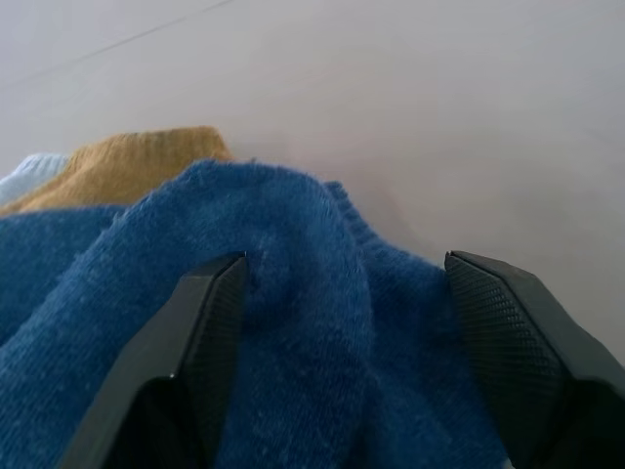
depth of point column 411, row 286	4.0 inches
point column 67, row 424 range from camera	2.7 inches
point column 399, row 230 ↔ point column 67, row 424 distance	3.7 inches
